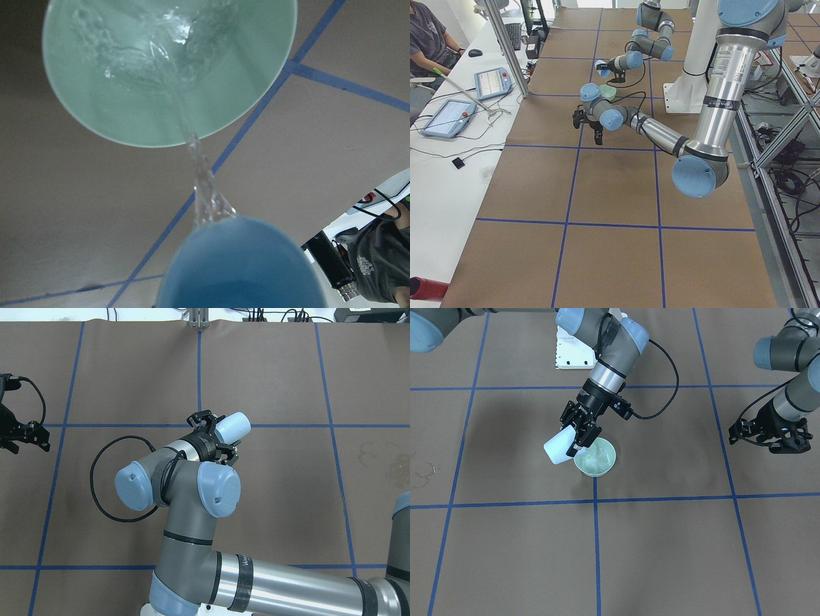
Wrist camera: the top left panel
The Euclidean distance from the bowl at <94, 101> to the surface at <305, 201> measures 0.389 meters.
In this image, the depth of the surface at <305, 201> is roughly 0.470 meters.
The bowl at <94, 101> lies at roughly 0.163 meters from the camera.
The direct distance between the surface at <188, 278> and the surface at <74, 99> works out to 0.100 meters.
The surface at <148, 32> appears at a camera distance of 0.171 meters.
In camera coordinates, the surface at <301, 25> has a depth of 0.212 meters.
